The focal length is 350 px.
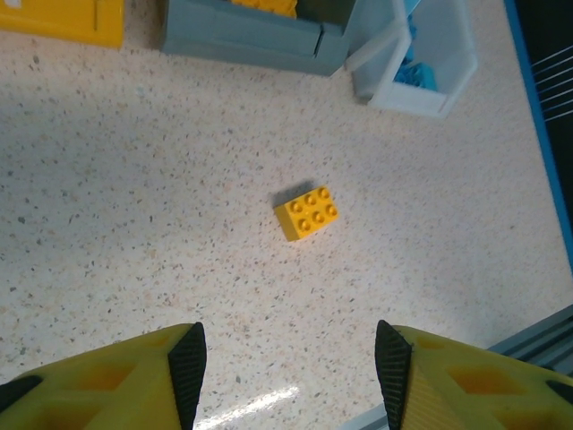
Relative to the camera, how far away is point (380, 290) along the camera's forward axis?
1.119ft

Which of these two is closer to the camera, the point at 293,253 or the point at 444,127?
the point at 293,253

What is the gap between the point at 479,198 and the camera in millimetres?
466

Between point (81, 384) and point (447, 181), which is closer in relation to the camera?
point (81, 384)

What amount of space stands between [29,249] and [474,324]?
44.3 centimetres

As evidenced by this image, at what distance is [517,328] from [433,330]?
0.174 m

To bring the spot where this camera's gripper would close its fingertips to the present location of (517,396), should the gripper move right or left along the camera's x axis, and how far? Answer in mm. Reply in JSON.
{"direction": "right", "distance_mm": 37}

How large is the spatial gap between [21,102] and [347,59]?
0.293m

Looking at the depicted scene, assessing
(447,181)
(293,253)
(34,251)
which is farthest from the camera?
(447,181)

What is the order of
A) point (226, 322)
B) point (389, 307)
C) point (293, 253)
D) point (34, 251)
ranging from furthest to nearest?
point (389, 307) → point (293, 253) → point (226, 322) → point (34, 251)

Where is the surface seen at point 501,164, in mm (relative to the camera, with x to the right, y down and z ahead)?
(321, -75, 515)

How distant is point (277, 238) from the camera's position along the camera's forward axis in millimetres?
292

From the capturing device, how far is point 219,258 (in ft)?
0.863

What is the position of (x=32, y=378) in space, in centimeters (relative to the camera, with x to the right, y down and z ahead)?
(-4.6, 3.0, 6.2)

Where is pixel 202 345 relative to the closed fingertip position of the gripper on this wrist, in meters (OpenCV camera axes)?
(-0.023, 0.000, -0.003)

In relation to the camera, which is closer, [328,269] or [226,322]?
[226,322]

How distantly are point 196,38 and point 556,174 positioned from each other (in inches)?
26.48

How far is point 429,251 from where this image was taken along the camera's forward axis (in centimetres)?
39.1

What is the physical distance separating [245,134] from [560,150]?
63.1 cm

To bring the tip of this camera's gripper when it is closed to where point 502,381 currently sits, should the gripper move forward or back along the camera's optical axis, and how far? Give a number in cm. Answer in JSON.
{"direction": "back", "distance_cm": 3.0}

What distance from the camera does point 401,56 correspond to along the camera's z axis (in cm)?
31.6

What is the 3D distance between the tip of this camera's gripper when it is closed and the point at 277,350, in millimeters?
195

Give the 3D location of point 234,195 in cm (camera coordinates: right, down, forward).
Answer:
(-4.2, -1.5, 27.9)

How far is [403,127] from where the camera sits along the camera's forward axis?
408 mm

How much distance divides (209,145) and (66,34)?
113 mm

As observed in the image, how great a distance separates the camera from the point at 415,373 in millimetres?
66

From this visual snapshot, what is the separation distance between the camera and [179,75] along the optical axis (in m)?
0.273
